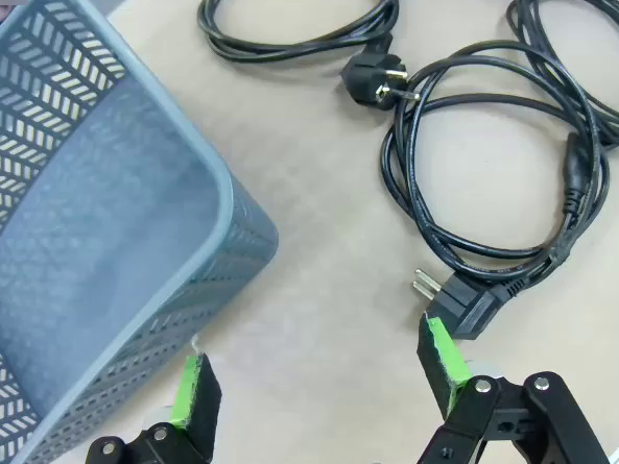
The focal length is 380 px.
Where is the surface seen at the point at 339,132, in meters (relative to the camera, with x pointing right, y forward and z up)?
(0.020, 0.249, 0.067)

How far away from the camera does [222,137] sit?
260mm

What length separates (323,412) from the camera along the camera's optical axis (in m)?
0.230

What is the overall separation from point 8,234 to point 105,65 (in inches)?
7.08

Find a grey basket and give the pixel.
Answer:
(219, 202)

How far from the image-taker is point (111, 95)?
273 mm

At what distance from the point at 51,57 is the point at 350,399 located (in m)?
0.321

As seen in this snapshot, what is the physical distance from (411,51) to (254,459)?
31.4 centimetres

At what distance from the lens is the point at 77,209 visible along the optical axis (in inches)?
10.45

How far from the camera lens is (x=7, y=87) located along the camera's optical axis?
0.196 meters

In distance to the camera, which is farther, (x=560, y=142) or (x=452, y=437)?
(x=560, y=142)

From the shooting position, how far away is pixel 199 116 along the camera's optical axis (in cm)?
26.4

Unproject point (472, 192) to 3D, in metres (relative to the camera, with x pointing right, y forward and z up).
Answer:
(0.107, 0.234, 0.027)

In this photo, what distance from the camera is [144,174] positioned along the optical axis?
26.0 centimetres

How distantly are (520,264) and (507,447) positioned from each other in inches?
5.18

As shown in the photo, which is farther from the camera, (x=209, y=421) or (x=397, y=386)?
(x=397, y=386)

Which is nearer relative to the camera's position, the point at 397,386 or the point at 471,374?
the point at 471,374

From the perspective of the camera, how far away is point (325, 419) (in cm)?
22.9
